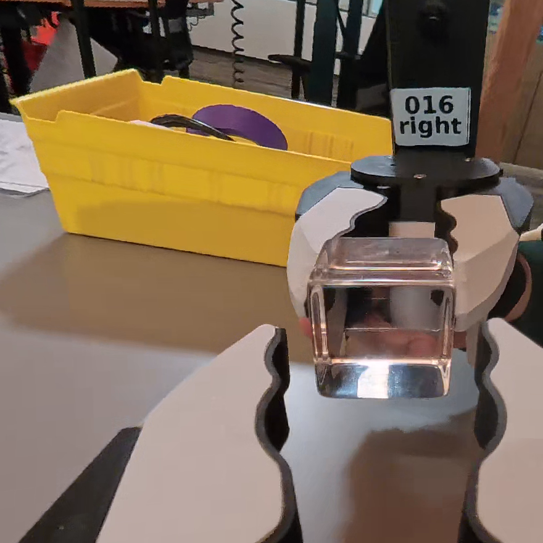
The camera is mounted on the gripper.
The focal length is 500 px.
**Question:** What's the distance to pixel (347, 424) from the camera position?
**Answer:** Along the camera's viewing axis, pixel (347, 424) is 28.4 cm out.

**Question:** Of pixel (36, 490) and pixel (36, 374), which sits deeper in the scene?
**Answer:** When pixel (36, 490) and pixel (36, 374) are compared by camera distance, the farther is pixel (36, 374).

**Question:** camera to pixel (110, 335) longer than camera to pixel (100, 61)?
**Answer:** nope

**Question:** Range to pixel (86, 326)?
**Answer:** Seen from the camera, pixel (86, 326) lies at a depth of 36.7 cm.

**Question:** How far do you reckon pixel (36, 374) is from pixel (100, 61)?
**Answer:** The estimated distance from pixel (100, 61) to pixel (36, 374) is 321.9 cm.

**Question:** How far back from the lens is pixel (410, 467)?
**Answer:** Measured from the camera, pixel (410, 467) is 25.1 cm away.

**Question:** Next, the distance between pixel (347, 424) and pixel (36, 490).
**Answer:** A straight line from pixel (347, 424) to pixel (36, 490) would be 15.5 cm long.

